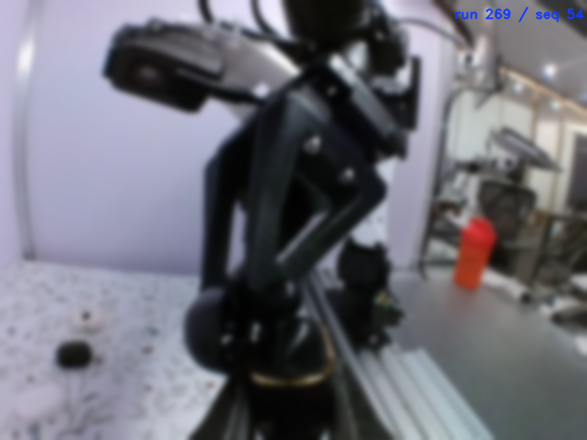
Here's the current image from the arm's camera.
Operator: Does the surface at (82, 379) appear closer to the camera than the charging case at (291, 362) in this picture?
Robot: No
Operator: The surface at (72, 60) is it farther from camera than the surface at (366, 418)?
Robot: Yes
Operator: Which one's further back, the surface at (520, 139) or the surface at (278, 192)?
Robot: surface at (520, 139)
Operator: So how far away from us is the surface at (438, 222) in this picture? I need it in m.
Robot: 1.249
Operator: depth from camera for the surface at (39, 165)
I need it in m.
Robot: 0.584
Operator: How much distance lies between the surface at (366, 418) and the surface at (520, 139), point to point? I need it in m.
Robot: 0.697
